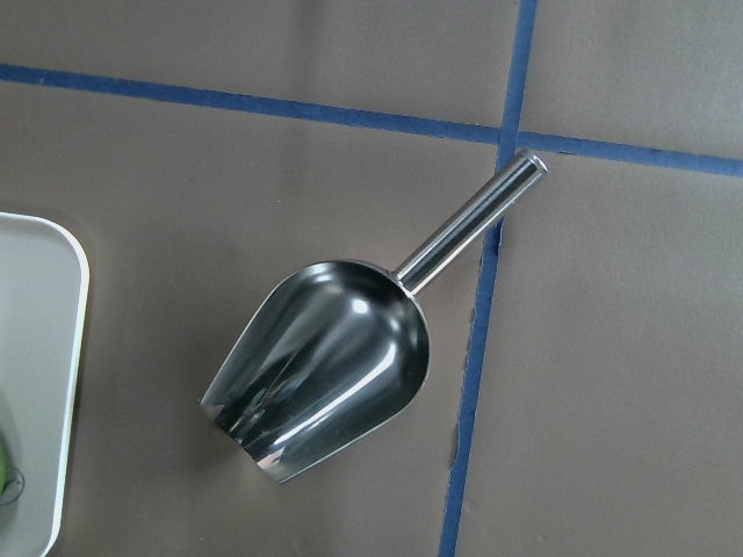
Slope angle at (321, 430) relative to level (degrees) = 9
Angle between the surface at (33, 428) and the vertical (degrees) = 89
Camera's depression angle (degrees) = 87
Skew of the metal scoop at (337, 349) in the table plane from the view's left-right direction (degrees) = 46
